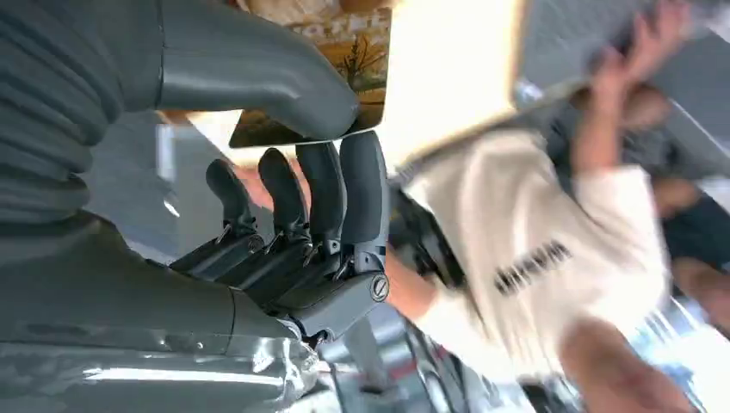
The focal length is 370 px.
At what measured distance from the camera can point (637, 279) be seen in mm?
639

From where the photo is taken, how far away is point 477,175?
0.78m

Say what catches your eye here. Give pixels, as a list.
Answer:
- card (368, 62)

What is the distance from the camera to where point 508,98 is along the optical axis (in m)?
0.55

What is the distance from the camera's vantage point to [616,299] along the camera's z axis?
646 mm
